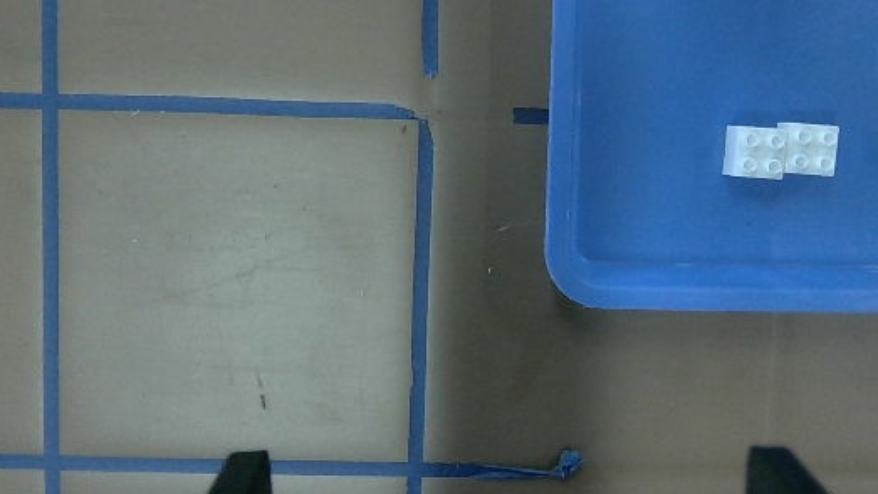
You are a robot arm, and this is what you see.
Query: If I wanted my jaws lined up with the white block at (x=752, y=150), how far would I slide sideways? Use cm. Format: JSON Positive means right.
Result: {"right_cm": 17.5}
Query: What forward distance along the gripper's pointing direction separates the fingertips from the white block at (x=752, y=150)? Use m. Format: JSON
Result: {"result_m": 0.341}
